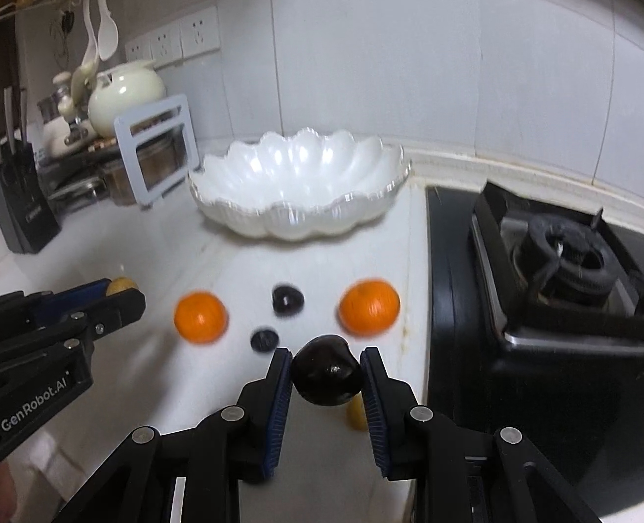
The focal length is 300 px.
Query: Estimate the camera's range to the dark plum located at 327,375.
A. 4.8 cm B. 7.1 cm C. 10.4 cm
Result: C.
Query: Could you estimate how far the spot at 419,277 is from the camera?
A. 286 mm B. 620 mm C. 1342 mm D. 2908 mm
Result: A.
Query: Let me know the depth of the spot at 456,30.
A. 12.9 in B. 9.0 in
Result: A.
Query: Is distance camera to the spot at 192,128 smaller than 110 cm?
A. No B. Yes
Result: B.
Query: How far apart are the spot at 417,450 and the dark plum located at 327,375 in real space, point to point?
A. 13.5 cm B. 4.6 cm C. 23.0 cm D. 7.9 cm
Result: B.
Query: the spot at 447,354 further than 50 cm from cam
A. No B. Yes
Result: A.
